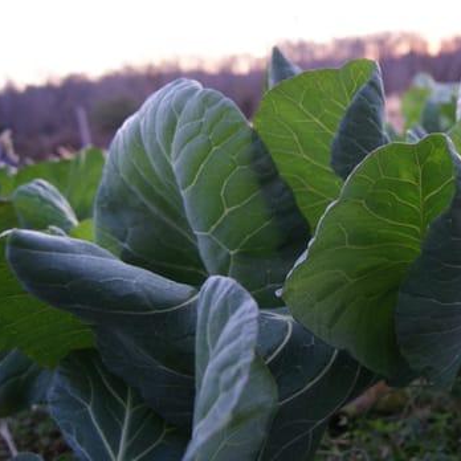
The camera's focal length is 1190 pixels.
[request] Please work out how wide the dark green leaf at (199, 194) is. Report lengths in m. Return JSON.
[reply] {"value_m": 0.23}
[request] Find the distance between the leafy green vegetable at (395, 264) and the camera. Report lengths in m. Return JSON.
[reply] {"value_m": 1.16}
